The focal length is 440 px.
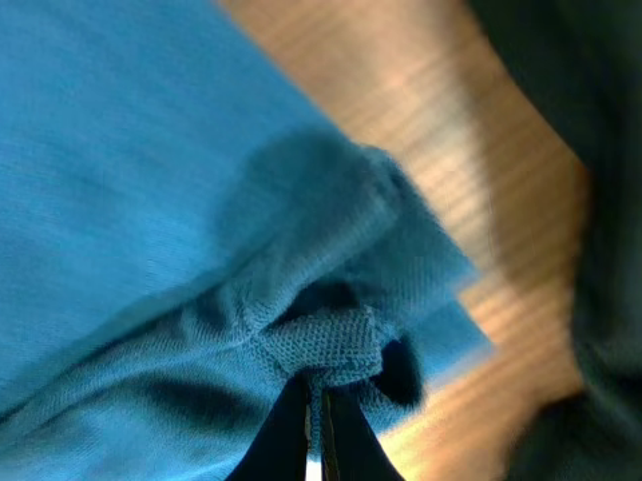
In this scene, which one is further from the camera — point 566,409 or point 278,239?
point 566,409

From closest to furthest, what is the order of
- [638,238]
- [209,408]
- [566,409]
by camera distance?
[638,238] < [209,408] < [566,409]

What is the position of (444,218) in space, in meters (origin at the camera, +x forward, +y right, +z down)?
(0.122, 0.034, -0.006)

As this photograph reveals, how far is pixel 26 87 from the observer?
0.10 metres

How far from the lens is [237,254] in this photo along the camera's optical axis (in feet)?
0.38

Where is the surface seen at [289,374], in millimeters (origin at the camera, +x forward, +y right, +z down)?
(103, -8, 32)

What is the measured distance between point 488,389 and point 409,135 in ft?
0.31

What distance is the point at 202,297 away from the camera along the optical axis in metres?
0.12

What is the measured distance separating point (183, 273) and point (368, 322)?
0.05 metres

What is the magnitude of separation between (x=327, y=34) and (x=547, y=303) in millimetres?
105

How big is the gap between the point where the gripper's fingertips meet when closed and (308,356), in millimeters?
10

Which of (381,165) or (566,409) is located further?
(566,409)

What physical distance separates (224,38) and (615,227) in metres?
0.10

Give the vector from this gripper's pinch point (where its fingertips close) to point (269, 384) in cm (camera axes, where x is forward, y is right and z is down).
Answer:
(1.4, -1.1, 0.2)

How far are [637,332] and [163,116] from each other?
4.96 inches

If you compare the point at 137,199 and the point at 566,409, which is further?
the point at 566,409

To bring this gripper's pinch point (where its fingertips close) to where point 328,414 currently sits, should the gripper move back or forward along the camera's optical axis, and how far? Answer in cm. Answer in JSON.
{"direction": "back", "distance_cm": 2.2}

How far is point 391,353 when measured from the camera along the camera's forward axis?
0.364 ft

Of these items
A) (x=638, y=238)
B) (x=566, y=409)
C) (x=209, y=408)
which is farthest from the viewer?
(x=566, y=409)

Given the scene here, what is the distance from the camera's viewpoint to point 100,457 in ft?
0.39

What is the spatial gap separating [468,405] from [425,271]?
0.07 metres

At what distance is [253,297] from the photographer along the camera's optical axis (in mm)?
101

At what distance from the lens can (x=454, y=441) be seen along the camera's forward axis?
0.518 feet

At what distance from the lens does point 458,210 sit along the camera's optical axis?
0.12 meters

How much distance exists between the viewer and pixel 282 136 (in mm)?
105

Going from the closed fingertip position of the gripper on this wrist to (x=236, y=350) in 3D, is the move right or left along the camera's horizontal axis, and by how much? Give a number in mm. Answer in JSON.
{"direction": "left", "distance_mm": 19}

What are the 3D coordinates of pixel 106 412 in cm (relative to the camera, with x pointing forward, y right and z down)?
(11.5, -5.8, 4.6)
